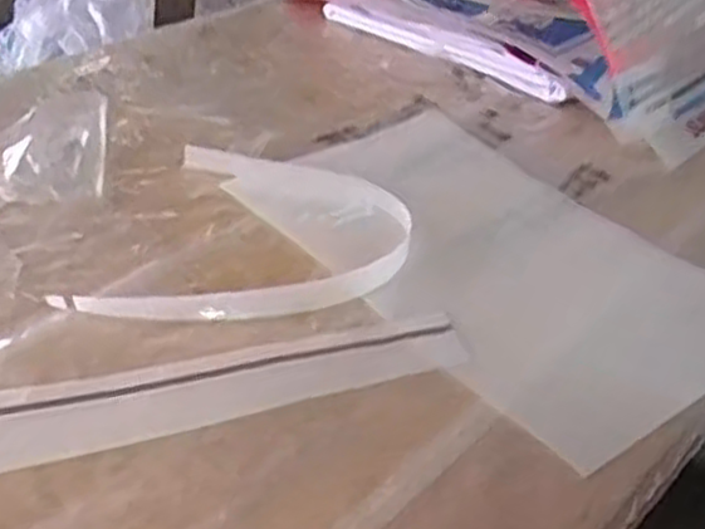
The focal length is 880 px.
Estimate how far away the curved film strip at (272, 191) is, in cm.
51.6
